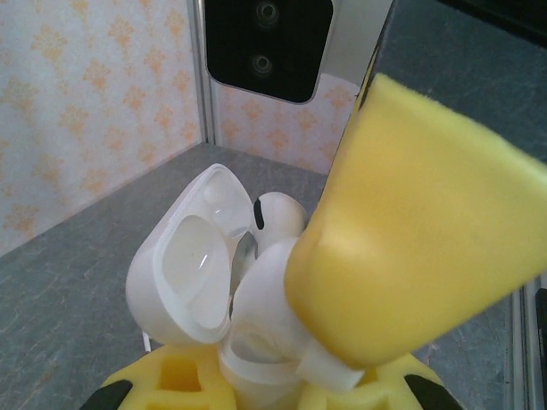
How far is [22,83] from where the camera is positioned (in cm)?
52.3

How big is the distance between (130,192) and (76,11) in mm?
330

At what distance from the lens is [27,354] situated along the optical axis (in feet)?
1.338

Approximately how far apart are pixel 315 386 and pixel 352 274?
0.076 ft

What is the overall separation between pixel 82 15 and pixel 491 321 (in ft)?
2.545

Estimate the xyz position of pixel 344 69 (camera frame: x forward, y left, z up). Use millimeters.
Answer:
(122, -25, 47)

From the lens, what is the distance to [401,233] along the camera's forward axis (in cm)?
4.7

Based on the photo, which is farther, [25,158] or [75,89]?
[75,89]

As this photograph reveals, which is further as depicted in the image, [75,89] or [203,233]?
[75,89]

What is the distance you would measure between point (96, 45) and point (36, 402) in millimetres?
556

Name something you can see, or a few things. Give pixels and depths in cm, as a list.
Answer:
- lid (193, 271): 6.6 cm

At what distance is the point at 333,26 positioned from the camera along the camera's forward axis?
112mm

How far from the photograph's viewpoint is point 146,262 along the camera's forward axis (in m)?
0.057

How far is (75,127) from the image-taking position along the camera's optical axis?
0.616 metres

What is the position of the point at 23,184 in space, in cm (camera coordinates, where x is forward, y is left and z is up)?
(56.2, 41.1, 3.4)

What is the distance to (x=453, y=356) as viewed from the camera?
42.1 cm

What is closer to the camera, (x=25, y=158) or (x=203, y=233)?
(x=203, y=233)

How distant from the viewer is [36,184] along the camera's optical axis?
580 millimetres
